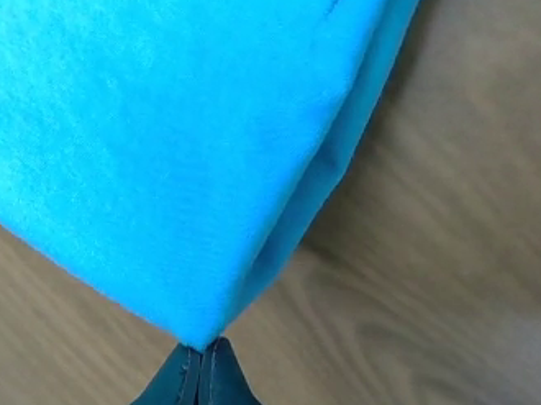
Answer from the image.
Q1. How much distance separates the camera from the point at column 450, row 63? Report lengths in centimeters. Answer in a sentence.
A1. In this image, the depth of the point at column 450, row 63 is roughly 14.3 cm.

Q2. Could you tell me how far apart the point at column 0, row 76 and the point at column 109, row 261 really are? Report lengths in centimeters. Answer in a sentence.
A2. The direct distance between the point at column 0, row 76 and the point at column 109, row 261 works out to 5.4 cm.

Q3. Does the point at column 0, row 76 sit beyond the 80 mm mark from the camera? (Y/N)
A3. Y.

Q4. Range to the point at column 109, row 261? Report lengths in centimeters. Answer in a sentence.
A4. The point at column 109, row 261 is at a depth of 14.6 cm.

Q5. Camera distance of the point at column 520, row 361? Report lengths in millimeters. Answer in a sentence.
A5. The point at column 520, row 361 has a depth from the camera of 156 mm.

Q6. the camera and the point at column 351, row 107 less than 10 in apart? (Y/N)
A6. Y.

